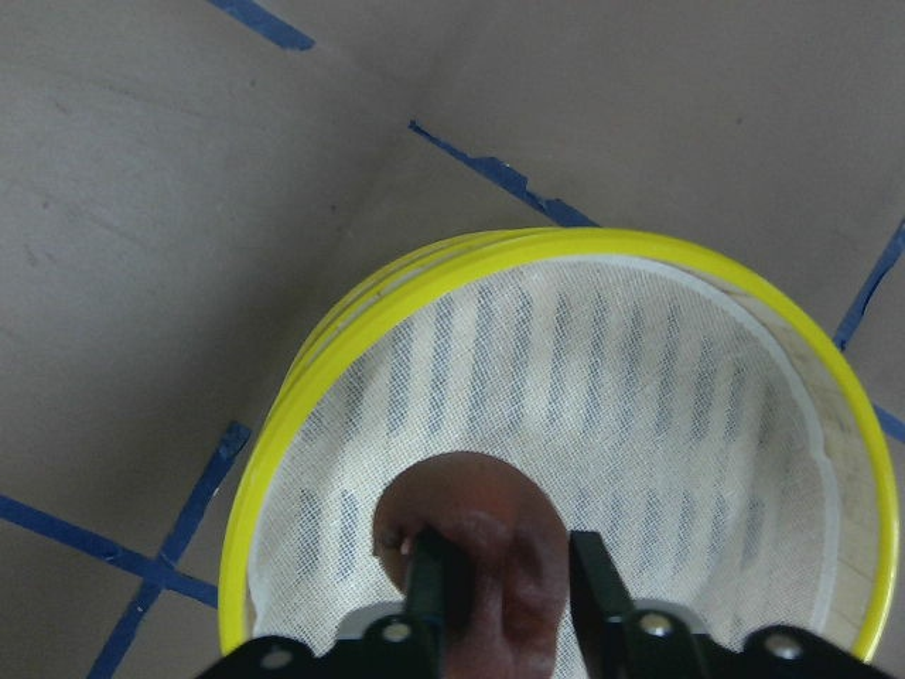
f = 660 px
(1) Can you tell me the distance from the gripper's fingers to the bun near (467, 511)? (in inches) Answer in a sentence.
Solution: The bun near (467, 511) sits 0.8 in from the gripper's fingertips.
